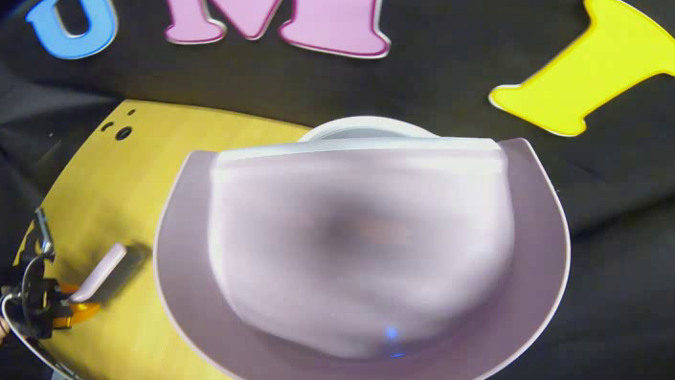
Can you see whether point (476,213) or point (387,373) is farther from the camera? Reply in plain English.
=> Point (476,213), I'd say.
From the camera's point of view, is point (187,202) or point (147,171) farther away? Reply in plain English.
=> Point (147,171) is deeper.
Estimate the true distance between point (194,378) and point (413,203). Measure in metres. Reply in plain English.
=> Best guess: 0.488 m.
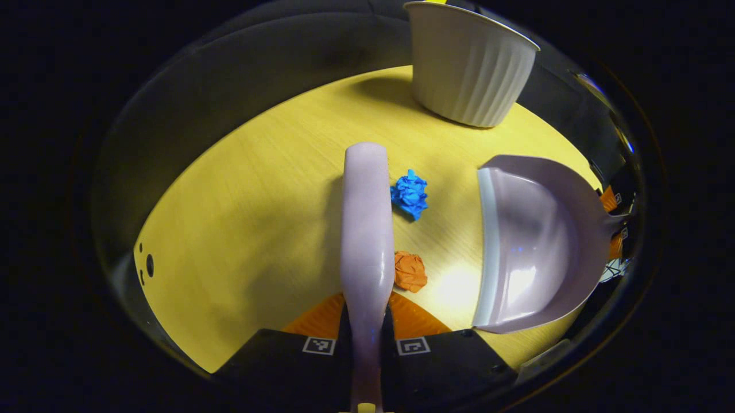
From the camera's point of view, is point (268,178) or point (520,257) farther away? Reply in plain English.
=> Point (268,178) is deeper.
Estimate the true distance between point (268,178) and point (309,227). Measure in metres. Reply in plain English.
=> Best guess: 0.098 m.
